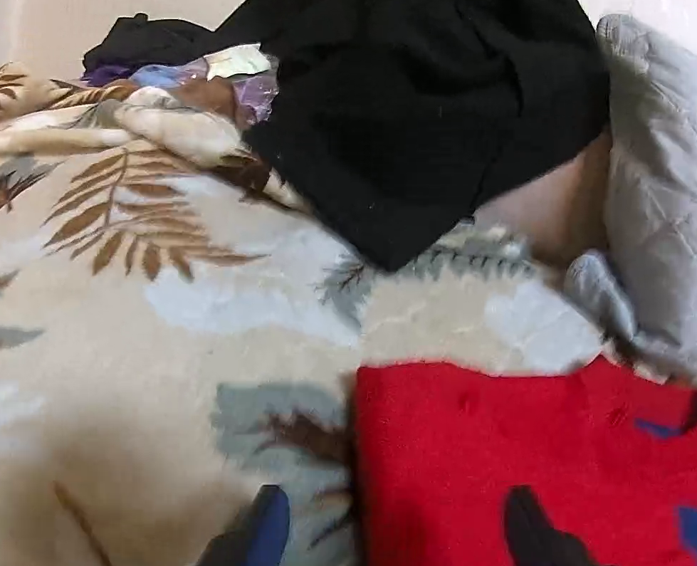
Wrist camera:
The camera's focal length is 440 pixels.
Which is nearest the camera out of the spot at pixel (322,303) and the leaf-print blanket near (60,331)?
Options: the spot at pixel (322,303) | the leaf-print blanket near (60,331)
the leaf-print blanket near (60,331)
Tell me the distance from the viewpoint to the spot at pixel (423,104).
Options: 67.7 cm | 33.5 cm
33.5 cm
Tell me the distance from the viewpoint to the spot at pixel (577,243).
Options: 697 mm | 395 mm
395 mm
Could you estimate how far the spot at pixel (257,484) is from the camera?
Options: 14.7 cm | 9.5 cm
14.7 cm
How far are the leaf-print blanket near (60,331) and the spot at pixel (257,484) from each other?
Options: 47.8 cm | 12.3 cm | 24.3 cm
12.3 cm
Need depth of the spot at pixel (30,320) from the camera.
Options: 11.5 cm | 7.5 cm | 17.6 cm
17.6 cm
